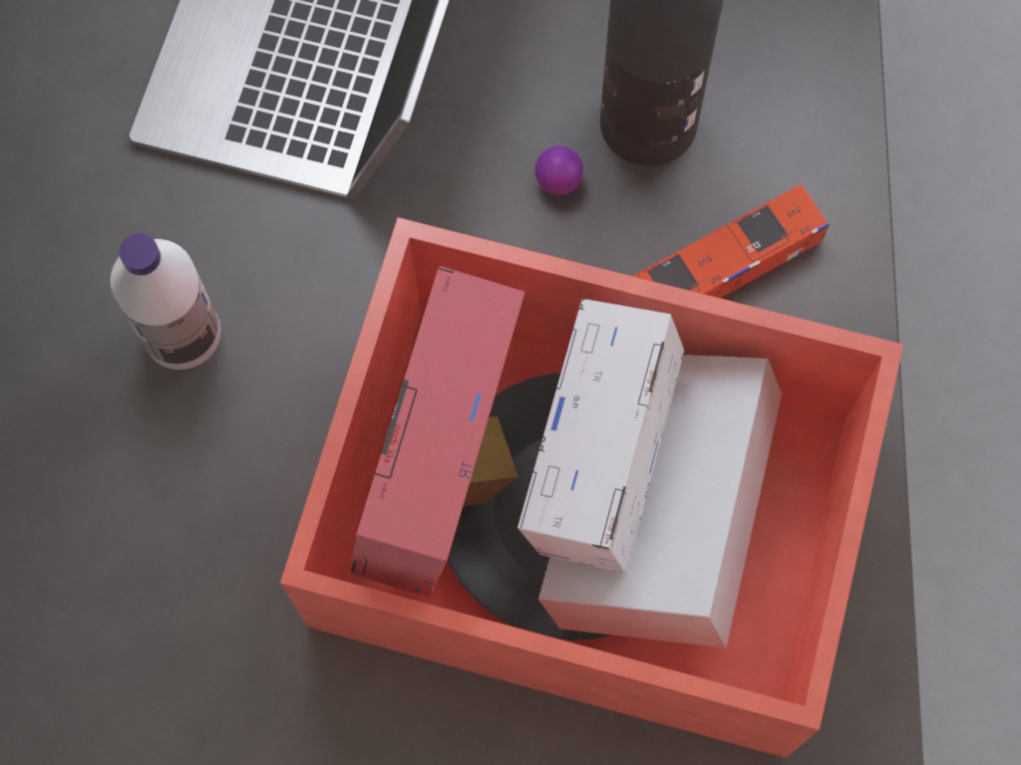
Compute the depth of the bottle at (165,302) in camera coordinates. Answer in feet. Return JSON.
Answer: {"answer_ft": 4.6}
What's the distance to the ball at (558,169) from the camera position? Answer in feet. Return JSON.
Answer: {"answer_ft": 5.0}
I'd like to know which is nearer the camera: point (876,434) or point (384,9). Return JSON.
Answer: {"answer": "point (876,434)"}
how far between the box at (602,435) and the ball at (558,169)
Answer in feet. Return JSON.
Answer: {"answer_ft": 1.1}
Which has the lower depth value, point (911,402) or the box at (602,435)? Return JSON.
Answer: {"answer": "box at (602,435)"}
Which is nearer in depth, point (629,271) or point (666,342)? Return JSON.
Answer: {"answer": "point (666,342)"}
Point (496,450) is how far from the camera? Answer in feet. Return JSON.
Answer: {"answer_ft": 4.7}
